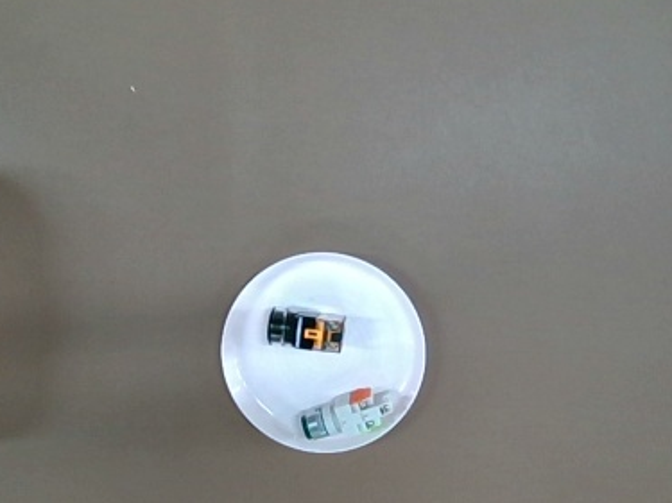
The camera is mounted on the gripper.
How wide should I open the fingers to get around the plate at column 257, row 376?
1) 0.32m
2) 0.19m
2
